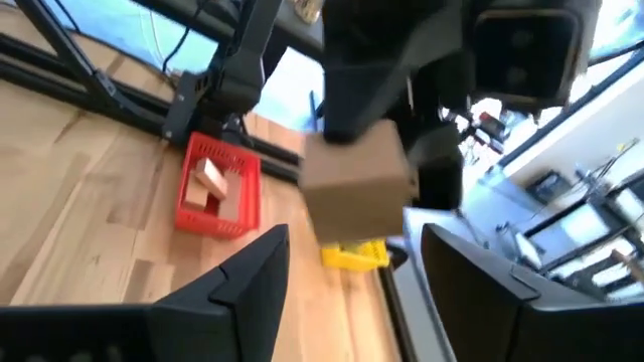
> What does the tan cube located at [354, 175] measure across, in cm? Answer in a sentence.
The span of the tan cube located at [354, 175] from edge to edge is 3cm.
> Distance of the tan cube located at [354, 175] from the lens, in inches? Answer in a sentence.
The camera is separated from the tan cube located at [354, 175] by 4in.
